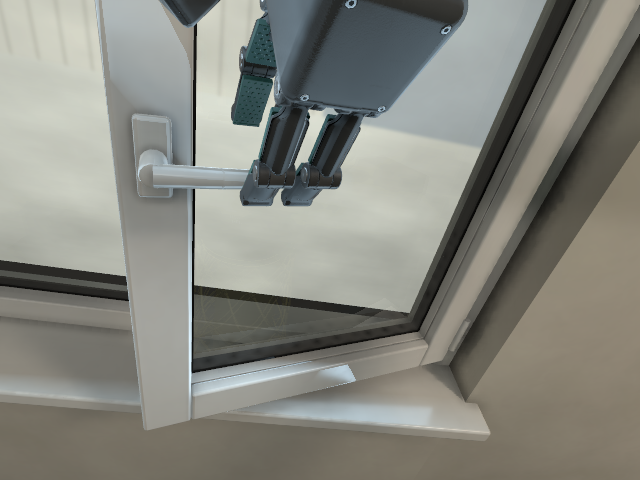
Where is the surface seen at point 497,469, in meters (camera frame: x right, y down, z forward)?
(0.425, 0.549, 0.806)

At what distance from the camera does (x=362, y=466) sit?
77.8 centimetres

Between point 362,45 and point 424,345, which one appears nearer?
point 362,45

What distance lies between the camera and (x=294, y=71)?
0.13m

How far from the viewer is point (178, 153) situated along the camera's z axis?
0.953 feet

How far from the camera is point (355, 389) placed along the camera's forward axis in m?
0.64

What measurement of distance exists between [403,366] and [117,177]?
57.2cm

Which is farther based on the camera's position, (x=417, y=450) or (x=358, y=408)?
(x=417, y=450)

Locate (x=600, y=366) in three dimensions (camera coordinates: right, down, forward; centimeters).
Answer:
(51.9, 23.4, 62.3)

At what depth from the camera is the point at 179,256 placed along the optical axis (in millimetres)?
344

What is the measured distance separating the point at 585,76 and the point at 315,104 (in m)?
0.45

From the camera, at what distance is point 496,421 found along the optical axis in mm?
703

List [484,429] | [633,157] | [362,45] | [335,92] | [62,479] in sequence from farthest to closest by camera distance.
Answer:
1. [62,479]
2. [484,429]
3. [633,157]
4. [335,92]
5. [362,45]

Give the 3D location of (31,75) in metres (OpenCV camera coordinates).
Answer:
(-1.628, -0.928, 1.899)

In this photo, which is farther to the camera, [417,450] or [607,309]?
[417,450]

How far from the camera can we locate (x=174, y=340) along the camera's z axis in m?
0.40

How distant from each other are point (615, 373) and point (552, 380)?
11.7 cm

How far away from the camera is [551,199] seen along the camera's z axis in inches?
20.80

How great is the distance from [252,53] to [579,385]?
0.81 meters

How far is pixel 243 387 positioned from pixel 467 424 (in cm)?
42.6

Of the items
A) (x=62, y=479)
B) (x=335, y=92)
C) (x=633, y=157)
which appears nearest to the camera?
(x=335, y=92)

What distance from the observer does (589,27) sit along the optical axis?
38.6 centimetres

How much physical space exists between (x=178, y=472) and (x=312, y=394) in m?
0.42
